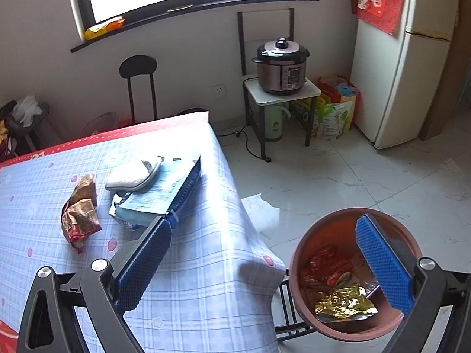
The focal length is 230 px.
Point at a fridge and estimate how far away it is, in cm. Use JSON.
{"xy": [405, 53], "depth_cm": 98.9}
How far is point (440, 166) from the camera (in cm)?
135.8
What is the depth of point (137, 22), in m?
1.001
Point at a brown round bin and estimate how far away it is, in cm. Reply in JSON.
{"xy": [353, 276], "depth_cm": 43.2}
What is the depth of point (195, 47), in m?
1.251
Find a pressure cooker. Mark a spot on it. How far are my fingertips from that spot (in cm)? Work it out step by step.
Where the fingertips would meet: at (263, 214), depth ~ 12.9 cm
Pressure cooker: at (282, 67), depth ~ 110.3 cm
Ahead = object depth - fingertip depth = 110.3 - 12.9 = 97.4 cm
Right of the fingertips ~ 10.2 cm
Down from the fingertips ~ -45.7 cm
Straight-line distance = sqrt(ahead**2 + right**2 + down**2) = sqrt(97.4**2 + 10.2**2 + (-45.7)**2) = 108.1 cm
